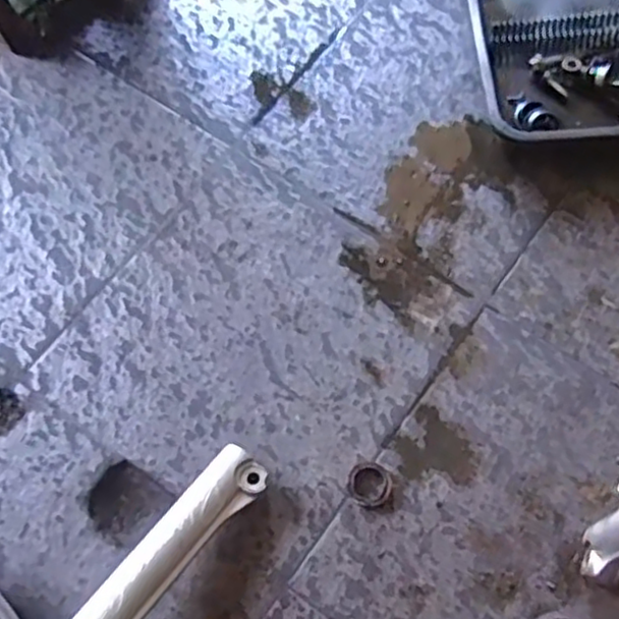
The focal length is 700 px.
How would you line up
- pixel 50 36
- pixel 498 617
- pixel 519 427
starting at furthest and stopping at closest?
pixel 50 36, pixel 519 427, pixel 498 617

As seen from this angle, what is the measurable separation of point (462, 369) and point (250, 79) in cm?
37.6

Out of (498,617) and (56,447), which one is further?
(56,447)

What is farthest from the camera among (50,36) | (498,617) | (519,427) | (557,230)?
(50,36)

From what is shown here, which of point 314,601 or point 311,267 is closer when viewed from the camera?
point 314,601

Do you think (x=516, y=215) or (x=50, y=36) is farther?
(x=50, y=36)

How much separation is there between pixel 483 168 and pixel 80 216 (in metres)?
0.391

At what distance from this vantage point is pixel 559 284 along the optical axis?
63.1 cm

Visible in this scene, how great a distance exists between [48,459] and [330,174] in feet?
1.202

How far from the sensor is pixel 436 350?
24.30 inches

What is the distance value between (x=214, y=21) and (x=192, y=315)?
342mm

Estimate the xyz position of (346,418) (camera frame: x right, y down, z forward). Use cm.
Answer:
(3.2, 9.5, 59.9)

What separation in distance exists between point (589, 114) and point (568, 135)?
0.262 ft

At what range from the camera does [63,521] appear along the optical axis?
586 mm

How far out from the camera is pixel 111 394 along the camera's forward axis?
0.628m

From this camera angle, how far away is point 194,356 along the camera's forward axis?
63.5cm

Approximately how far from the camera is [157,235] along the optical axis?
68.7cm

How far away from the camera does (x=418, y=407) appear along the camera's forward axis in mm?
597

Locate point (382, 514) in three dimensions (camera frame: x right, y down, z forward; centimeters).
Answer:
(6.0, 16.8, 56.1)

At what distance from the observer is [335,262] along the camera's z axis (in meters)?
0.661

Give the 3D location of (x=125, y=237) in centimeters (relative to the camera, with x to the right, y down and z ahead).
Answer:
(-17.3, -6.7, 68.8)

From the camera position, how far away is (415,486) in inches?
22.41

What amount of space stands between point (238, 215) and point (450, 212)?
0.668 ft
